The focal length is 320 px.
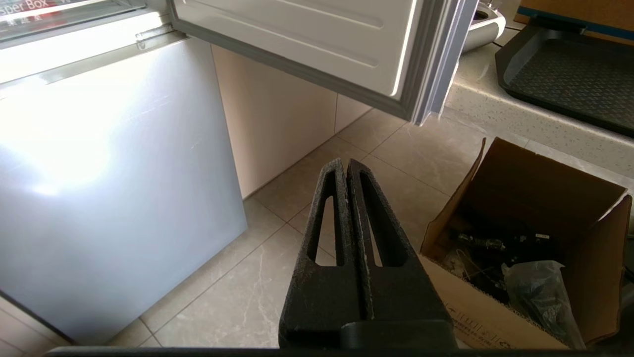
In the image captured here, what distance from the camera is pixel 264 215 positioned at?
1.359 metres

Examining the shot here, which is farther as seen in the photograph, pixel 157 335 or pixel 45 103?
pixel 157 335

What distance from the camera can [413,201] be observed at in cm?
149.8

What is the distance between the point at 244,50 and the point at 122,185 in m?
0.450

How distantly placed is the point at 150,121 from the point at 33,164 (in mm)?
232

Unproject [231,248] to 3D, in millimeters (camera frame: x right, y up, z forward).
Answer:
(-339, -274, 1249)

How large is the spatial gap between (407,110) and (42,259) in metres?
0.827

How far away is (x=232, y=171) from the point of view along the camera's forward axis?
1053mm

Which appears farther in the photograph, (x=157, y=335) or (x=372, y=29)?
(x=157, y=335)

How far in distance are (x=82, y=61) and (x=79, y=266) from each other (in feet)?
1.601

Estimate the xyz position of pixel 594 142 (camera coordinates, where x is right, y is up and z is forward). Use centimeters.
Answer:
(37.4, 4.8, 43.0)

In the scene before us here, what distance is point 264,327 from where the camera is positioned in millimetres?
1055

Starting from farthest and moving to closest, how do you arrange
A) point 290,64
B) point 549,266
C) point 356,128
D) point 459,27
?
1. point 356,128
2. point 549,266
3. point 290,64
4. point 459,27

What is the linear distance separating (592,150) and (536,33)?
0.903 feet

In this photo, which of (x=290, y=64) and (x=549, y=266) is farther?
(x=549, y=266)

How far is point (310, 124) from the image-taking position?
1424mm

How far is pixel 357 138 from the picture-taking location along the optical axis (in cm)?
178.4

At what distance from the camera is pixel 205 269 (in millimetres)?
1187

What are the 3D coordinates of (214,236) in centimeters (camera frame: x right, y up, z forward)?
(-36.9, -20.8, 114.0)

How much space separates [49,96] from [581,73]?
930 mm

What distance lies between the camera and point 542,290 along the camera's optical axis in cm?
90.3

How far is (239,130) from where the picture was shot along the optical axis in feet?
3.606

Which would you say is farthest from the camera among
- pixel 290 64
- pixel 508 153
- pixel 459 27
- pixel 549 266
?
pixel 508 153
